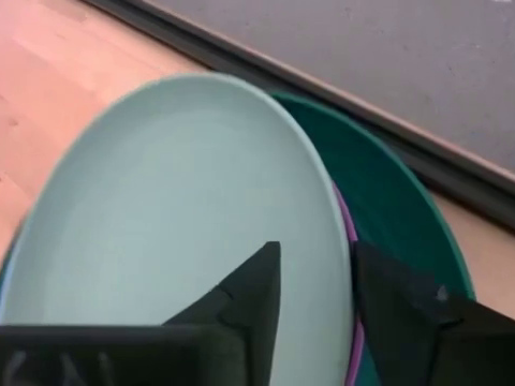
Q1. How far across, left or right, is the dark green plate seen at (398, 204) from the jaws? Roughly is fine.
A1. Maybe 5 cm to the right.

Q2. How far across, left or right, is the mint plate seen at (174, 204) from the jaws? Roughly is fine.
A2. Maybe 7 cm to the left.

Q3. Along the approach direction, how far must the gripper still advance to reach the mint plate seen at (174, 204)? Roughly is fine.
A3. Still 7 cm.

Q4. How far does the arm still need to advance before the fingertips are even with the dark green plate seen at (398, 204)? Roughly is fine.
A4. 7 cm or so.

